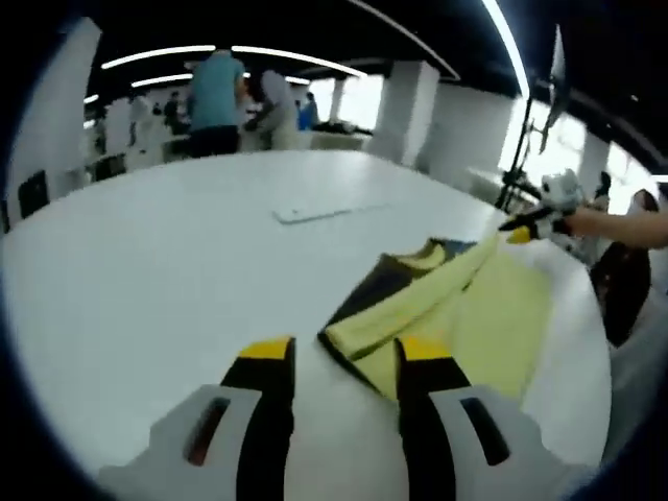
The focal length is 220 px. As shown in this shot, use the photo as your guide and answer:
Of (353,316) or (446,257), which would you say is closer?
(353,316)

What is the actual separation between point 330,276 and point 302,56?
5.398 m

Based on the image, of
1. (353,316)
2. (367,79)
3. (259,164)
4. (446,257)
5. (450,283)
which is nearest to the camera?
(353,316)

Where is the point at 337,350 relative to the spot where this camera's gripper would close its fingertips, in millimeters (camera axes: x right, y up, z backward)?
(-1, -26, -25)

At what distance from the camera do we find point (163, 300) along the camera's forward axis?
152 millimetres

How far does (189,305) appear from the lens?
0.517 ft

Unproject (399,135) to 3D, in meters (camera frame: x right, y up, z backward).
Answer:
(1.044, 2.046, -3.668)

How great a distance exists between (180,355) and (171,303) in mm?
58

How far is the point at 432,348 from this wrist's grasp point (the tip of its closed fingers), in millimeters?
57

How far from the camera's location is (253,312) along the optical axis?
0.557ft

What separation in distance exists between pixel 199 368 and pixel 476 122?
16.096ft

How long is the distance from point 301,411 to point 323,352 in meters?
0.051

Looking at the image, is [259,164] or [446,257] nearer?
[446,257]

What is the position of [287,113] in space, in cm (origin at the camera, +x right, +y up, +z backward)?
(-48.6, 115.7, -165.3)

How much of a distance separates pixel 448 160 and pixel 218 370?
476.7cm

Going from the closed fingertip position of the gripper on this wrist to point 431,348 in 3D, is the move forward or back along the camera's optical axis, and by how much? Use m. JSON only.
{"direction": "back", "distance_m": 0.036}

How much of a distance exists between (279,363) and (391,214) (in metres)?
0.360

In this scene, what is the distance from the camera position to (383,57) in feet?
11.024

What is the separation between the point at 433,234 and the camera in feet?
1.183

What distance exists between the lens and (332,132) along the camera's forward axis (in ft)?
8.000

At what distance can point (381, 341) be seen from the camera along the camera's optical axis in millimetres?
152

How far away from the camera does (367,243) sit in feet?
0.973

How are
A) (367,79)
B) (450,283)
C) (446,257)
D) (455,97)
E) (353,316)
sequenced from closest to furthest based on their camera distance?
1. (353,316)
2. (450,283)
3. (446,257)
4. (455,97)
5. (367,79)

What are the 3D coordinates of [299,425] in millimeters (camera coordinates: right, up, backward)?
(-27, -109, -100)

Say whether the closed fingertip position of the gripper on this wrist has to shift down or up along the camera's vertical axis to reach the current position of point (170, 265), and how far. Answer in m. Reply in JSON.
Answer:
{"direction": "up", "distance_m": 0.028}

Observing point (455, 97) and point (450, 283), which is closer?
point (450, 283)

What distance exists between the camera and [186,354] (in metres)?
0.119
